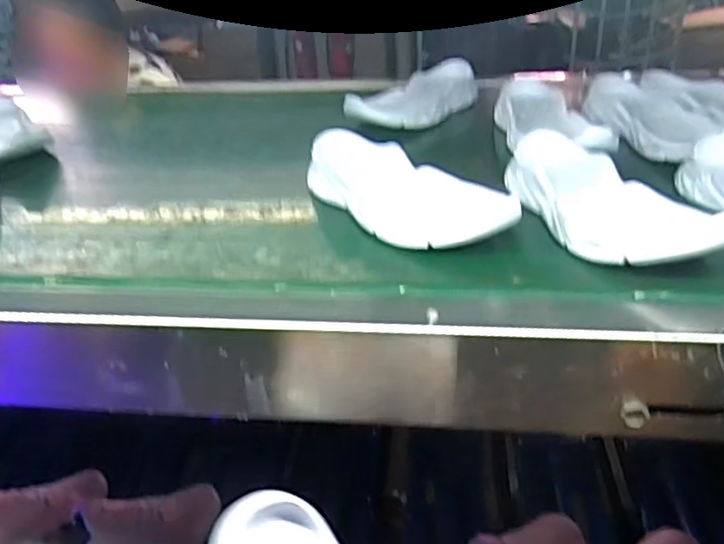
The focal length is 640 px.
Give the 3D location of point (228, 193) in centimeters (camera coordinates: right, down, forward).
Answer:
(-14.4, -8.5, 68.7)

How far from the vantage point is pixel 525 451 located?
0.823m

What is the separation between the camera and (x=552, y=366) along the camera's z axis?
39.6 centimetres

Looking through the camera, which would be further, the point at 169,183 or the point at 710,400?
the point at 169,183

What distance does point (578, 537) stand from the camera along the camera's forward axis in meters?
0.691

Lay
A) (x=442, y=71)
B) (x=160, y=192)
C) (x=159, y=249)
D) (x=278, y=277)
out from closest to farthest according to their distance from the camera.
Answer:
(x=278, y=277) < (x=159, y=249) < (x=160, y=192) < (x=442, y=71)

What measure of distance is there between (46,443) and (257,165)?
72.8 centimetres

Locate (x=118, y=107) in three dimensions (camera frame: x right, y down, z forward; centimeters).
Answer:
(-33.3, -22.4, 86.7)

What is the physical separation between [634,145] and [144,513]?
0.664 meters

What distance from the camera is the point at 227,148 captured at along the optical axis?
0.764 m

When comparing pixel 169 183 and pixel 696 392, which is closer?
pixel 696 392

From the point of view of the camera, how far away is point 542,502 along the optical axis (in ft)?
2.572

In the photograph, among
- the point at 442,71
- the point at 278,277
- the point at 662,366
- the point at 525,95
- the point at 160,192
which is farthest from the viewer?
the point at 442,71

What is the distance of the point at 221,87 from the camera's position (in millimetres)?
970

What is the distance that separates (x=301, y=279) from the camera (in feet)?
1.483

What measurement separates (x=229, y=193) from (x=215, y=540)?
1.297ft

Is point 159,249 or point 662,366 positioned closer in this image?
point 662,366

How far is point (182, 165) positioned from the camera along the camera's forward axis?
73.2 cm

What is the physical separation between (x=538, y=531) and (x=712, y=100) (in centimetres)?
50.6

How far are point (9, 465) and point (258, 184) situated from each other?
762 mm

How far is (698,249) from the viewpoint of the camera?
0.408 meters

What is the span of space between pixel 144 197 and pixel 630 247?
1.565 feet

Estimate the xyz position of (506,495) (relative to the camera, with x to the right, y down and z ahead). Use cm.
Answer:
(18.2, 28.1, 80.5)
